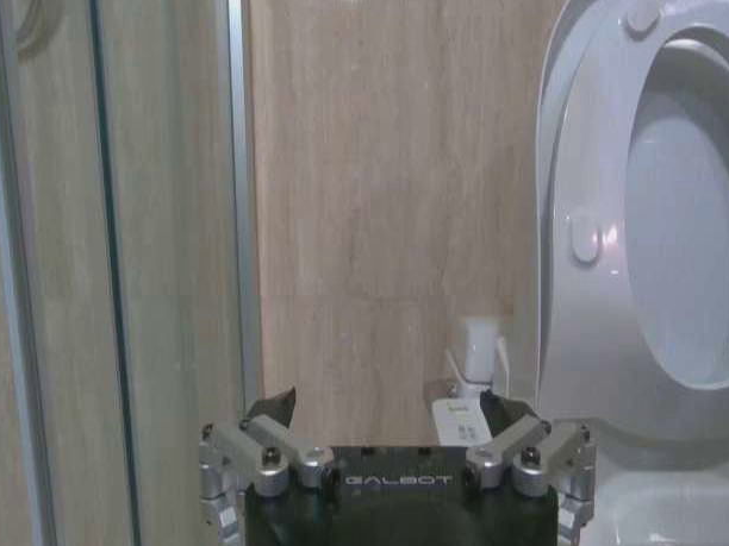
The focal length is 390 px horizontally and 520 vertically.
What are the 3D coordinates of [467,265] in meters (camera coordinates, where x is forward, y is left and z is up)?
(0.762, -0.205, 0.011)

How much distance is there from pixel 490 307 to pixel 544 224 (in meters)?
0.369

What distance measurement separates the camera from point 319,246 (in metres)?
0.759

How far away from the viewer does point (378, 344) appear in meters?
0.773

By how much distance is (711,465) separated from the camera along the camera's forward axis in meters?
0.462

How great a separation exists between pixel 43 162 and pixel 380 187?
0.621 meters

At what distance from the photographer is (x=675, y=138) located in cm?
47.5

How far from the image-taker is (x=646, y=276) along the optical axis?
47.2cm

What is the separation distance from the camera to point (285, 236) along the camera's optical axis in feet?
2.490

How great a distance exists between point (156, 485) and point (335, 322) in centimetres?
35.8

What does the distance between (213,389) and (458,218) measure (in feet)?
1.685

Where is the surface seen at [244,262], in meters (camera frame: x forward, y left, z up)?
(0.733, 0.224, 0.015)

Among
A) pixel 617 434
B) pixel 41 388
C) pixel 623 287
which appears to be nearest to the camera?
pixel 41 388

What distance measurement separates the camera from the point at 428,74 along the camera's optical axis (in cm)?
72.9

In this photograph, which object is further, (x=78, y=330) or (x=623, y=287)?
(x=78, y=330)

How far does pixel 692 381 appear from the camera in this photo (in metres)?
0.477

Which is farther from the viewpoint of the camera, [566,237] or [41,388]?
[566,237]

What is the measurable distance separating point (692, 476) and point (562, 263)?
0.284 meters

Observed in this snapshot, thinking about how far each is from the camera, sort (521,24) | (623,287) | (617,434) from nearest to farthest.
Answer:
(623,287)
(617,434)
(521,24)

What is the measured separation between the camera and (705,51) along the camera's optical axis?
43.4 centimetres

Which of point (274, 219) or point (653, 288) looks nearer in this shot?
point (653, 288)

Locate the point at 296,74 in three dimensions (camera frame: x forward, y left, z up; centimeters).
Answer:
(74.2, 13.0, 28.3)

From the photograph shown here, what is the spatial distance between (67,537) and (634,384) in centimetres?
58.0
